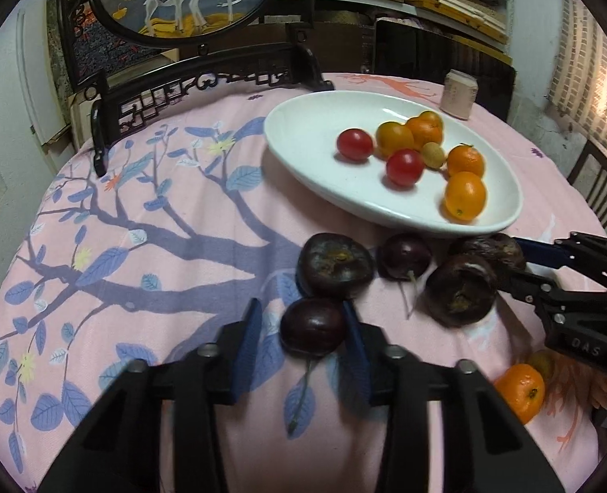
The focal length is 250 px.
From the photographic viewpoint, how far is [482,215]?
167mm

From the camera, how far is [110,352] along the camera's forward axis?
0.342 ft

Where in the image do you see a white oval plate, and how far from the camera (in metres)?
[309,156], 0.206 metres

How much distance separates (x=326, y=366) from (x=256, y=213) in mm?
111

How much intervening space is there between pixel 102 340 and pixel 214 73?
0.382 metres

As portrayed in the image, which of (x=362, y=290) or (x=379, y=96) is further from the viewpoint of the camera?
(x=379, y=96)

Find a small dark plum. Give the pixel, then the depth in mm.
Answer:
[313, 326], 100 mm

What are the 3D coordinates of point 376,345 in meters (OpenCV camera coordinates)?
(0.027, 0.036, 0.082)

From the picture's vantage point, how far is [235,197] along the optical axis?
0.182 metres

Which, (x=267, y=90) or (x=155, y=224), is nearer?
(x=155, y=224)

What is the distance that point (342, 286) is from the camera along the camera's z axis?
119mm

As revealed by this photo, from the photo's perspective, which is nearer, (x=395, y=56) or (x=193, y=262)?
(x=193, y=262)

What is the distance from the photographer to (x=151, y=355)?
108mm

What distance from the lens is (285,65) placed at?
353mm

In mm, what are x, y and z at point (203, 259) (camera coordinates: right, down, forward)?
(-63, 9, 146)

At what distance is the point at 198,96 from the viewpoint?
362 mm

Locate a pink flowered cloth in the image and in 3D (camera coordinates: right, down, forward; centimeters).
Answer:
(141, 248), at (-12.0, 0.2, 15.3)

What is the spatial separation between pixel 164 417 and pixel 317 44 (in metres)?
1.197

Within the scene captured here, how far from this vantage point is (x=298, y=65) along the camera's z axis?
358 mm

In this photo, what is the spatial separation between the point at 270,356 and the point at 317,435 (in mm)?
46
